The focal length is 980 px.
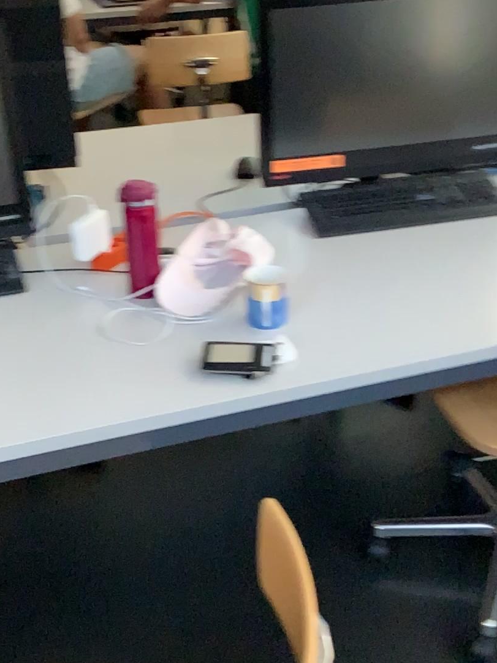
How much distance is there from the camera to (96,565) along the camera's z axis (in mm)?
2228

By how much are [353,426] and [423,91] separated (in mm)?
978

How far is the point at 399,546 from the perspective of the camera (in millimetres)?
2280

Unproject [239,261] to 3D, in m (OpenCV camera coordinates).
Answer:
(-0.02, -0.13, 1.83)

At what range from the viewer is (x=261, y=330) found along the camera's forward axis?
1.62 meters

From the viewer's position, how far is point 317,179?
6.95 feet

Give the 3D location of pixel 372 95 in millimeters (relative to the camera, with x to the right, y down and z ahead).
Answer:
(257, -489, 2011)

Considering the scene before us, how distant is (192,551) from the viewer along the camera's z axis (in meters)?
2.28

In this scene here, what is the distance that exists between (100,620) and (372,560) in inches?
24.5

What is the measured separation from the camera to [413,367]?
1.60 meters

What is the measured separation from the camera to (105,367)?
1.59m

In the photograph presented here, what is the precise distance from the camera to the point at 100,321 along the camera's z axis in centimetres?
173

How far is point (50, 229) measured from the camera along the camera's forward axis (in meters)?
2.01

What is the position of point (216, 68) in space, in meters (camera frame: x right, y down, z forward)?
(-0.12, -0.97, 3.55)

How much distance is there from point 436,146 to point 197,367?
0.92 meters
